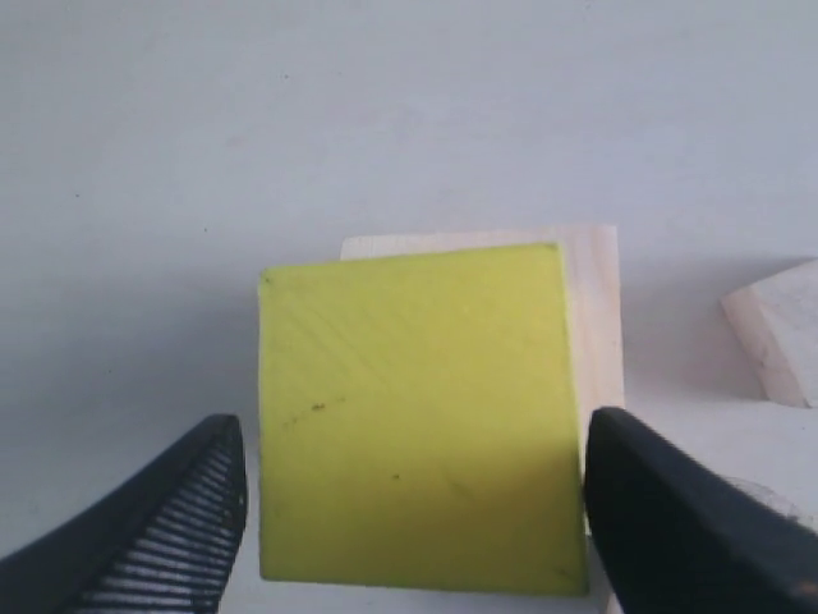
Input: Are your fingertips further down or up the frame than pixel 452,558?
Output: up
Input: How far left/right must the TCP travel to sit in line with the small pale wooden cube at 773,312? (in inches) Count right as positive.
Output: 4
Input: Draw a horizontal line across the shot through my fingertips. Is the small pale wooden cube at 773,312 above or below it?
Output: above
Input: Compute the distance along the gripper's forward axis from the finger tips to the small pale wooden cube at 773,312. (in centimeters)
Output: 7
